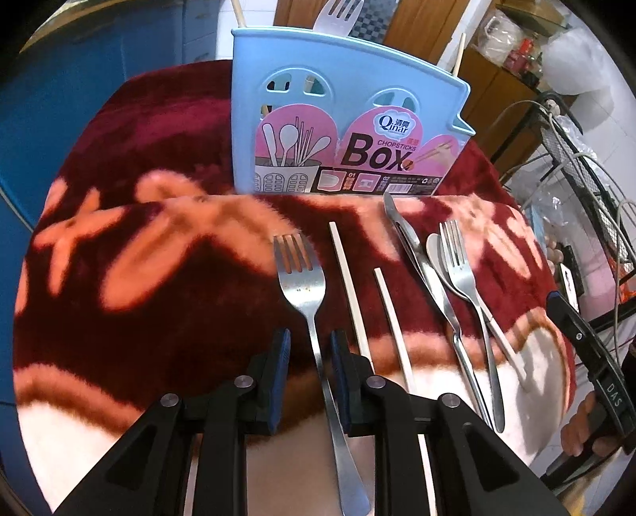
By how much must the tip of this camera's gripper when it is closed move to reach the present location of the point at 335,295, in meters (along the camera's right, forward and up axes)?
(0.013, 0.007, 0.022)

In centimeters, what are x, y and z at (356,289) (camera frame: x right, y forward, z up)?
(2.5, 14.1, -1.0)

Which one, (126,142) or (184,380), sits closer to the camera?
(184,380)

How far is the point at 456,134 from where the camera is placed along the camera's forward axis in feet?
0.471

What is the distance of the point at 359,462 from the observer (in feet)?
0.326

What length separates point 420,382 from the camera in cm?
12.5

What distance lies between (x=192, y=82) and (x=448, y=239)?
35.2 cm

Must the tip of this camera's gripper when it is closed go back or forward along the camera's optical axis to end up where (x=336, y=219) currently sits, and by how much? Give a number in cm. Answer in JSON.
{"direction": "forward", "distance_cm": 3.2}

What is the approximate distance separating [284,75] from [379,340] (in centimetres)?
15.3

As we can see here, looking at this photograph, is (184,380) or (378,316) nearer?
(184,380)

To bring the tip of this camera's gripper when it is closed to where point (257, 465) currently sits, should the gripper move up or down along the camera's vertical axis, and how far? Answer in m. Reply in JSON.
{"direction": "down", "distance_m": 0.061}

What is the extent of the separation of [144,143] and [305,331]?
0.707 ft

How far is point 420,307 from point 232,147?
0.159 m

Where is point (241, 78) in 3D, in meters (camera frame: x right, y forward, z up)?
(-0.037, 0.095, 0.101)

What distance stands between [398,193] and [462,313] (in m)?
0.110

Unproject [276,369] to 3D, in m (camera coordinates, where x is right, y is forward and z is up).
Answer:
(-0.013, 0.086, -0.036)

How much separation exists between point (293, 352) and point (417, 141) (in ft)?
0.523

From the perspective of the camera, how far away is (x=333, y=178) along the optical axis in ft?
0.538

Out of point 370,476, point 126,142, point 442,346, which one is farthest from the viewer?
point 126,142

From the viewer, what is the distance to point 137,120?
17.4 cm

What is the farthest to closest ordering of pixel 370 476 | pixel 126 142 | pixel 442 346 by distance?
1. pixel 126 142
2. pixel 442 346
3. pixel 370 476

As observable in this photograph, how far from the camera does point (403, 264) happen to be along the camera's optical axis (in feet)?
0.514

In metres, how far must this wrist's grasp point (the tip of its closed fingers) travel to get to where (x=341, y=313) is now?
0.020

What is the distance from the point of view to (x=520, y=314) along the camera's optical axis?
166 millimetres

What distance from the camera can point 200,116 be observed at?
0.189 m

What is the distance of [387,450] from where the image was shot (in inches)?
1.91

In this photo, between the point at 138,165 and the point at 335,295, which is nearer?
the point at 335,295
